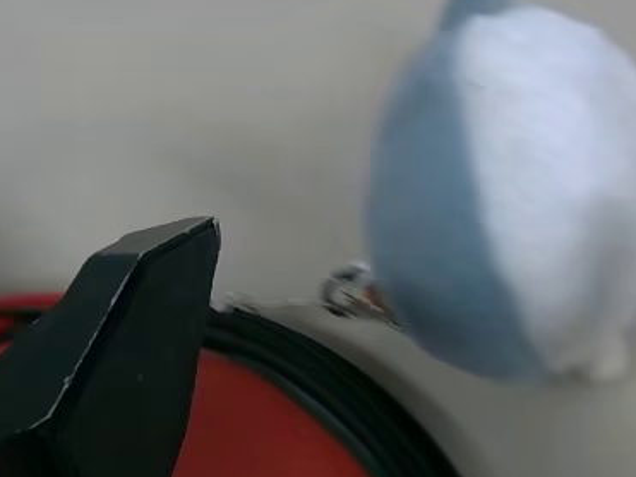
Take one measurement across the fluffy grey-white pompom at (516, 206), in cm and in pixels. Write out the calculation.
Physical span: about 7.2 cm
Endpoints: (459, 368), (583, 23)
Apparent span = sqrt((583 - 459)^2 + (368 - 23)^2) = 367 px
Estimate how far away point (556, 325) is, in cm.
12.0
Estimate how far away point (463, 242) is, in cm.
11.7
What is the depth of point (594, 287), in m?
0.122
